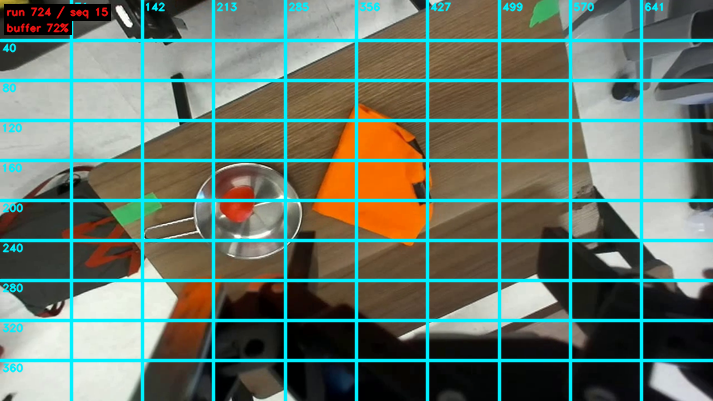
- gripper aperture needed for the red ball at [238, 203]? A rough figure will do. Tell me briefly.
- The estimated width of the red ball at [238, 203] is 4 cm.
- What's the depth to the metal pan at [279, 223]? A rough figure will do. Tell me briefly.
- From where the picture was taken, the metal pan at [279, 223] is about 57 cm away.
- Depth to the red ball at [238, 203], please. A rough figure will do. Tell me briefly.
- The depth of the red ball at [238, 203] is 52 cm.
